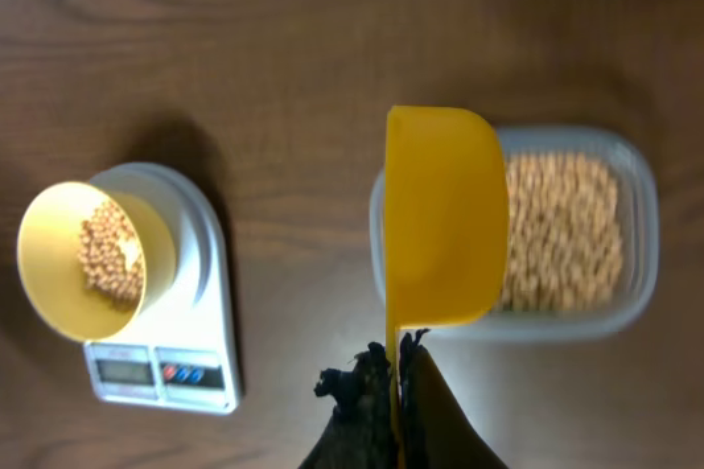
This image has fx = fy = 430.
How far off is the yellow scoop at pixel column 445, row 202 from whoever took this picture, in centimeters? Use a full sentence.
The distance from the camera to the yellow scoop at pixel column 445, row 202 is 9.9 centimeters.

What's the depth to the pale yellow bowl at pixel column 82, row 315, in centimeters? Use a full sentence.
From the lens, the pale yellow bowl at pixel column 82, row 315 is about 33.6 centimeters away.

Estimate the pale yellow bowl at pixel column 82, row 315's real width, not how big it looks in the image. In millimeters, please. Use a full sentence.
In reality, the pale yellow bowl at pixel column 82, row 315 is 118 millimeters wide.

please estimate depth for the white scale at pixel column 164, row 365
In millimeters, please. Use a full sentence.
In this image, the depth of the white scale at pixel column 164, row 365 is roughly 382 millimeters.

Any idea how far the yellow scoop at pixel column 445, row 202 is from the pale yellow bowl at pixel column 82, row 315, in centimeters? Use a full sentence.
The 3D distance between the yellow scoop at pixel column 445, row 202 and the pale yellow bowl at pixel column 82, row 315 comes to 35.4 centimeters.

